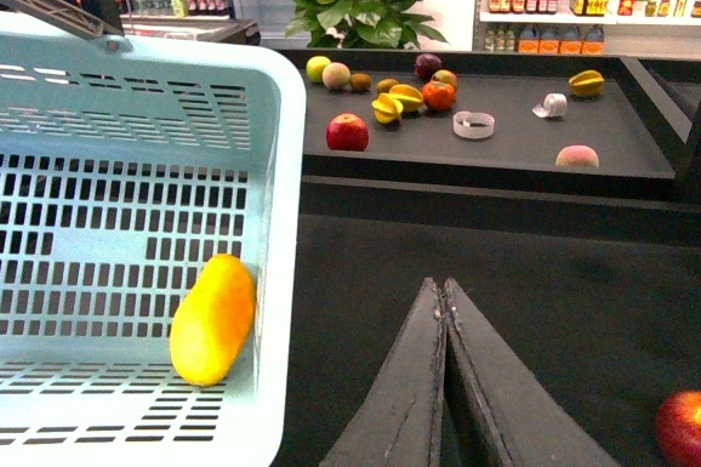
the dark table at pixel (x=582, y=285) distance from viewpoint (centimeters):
71
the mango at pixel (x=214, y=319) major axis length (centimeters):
11
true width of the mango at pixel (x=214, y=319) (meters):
0.06
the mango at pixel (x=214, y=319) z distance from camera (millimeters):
397
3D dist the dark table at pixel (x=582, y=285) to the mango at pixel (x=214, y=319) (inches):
21
